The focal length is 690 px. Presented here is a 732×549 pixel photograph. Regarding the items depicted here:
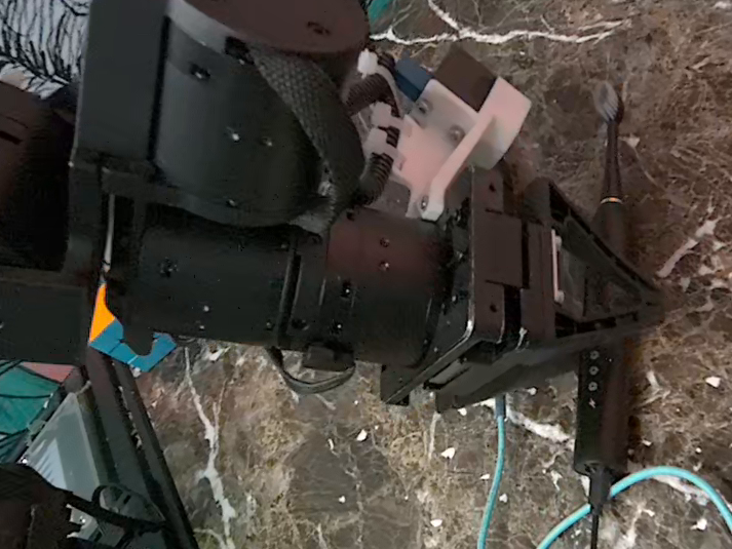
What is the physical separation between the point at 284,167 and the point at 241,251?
42mm

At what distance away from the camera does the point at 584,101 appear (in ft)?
1.392

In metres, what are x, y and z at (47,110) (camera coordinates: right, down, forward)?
(-0.100, -0.049, 0.249)

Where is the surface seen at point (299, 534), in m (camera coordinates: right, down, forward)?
(-0.037, 0.145, 0.417)

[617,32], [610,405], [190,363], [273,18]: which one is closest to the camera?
[273,18]

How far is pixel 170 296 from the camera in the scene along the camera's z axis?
0.239m

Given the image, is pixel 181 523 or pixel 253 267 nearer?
pixel 253 267

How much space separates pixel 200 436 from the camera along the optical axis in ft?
1.743

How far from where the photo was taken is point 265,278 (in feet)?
0.793

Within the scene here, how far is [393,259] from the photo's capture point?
25.4 cm

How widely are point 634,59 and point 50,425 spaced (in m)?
0.594

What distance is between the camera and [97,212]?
0.214m

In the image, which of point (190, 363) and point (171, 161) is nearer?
point (171, 161)

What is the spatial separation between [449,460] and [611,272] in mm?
140

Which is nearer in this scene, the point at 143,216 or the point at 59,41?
the point at 143,216

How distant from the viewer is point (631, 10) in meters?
0.432

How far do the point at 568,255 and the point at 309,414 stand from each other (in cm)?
23.5

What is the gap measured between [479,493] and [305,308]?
15.5 cm

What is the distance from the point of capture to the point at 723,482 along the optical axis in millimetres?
263

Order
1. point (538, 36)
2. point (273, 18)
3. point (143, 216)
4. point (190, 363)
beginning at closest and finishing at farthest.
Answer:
point (273, 18)
point (143, 216)
point (538, 36)
point (190, 363)

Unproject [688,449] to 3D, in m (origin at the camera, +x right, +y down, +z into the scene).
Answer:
(0.141, 0.072, 0.279)

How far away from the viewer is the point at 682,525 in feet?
0.875

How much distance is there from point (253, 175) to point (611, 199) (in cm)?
22.2
